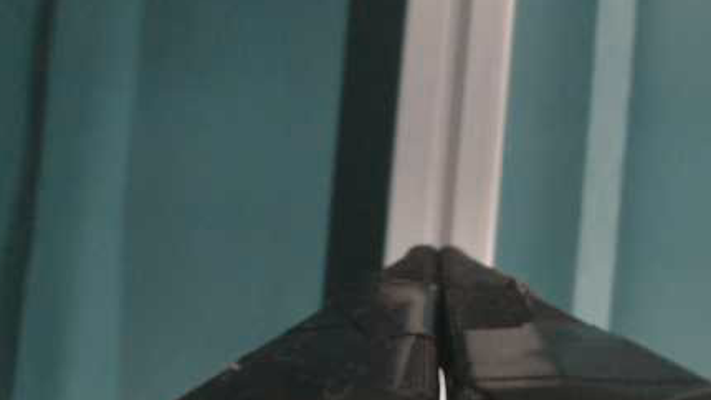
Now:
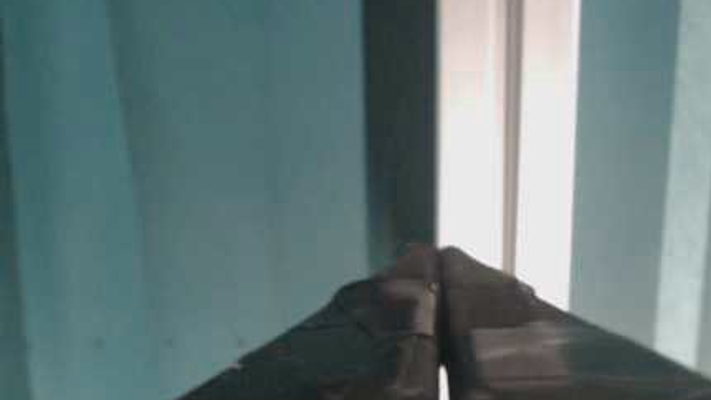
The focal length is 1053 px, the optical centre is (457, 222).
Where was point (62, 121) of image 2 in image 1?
[81, 296]
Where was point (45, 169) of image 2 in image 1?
[60, 335]
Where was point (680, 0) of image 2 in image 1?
[589, 238]
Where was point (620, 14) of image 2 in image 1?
[542, 244]
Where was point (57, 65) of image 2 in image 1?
[86, 250]
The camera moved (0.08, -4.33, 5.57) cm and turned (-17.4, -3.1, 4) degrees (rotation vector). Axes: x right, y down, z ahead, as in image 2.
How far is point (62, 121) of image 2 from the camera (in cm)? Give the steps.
Same point in image 1: (81, 296)
Lens distortion: small
With the camera's turn undone = (81, 296) rotated by (17.4, 3.1, -4) degrees = (132, -2)
Parallax in y = -2 - 121 = -123 px
Pixels from centre = -2 - 222 = -224 px
Depth = (focal length · move down - pixels from centre · move ahead) / parallax = (1053 · (-4.33) - (-224) · 5.57) / (-123) = (-4559.49 - (-1247.68)) / (-123) = -3311.81 / (-123) = 26.9 cm
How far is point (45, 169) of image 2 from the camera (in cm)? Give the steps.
Same point in image 1: (60, 335)
Lens distortion: small
With the camera's turn undone = (60, 335) rotated by (17.4, 3.1, -4) degrees = (118, 39)
Parallax in y = 39 - 169 = -130 px
Pixels from centre = 39 - 222 = -183 px
Depth = (focal length · move down - pixels from centre · move ahead) / parallax = (1053 · (-4.33) - (-183) · 5.57) / (-130) = (-4559.49 - (-1019.31)) / (-130) = -3540.18 / (-130) = 27.2 cm
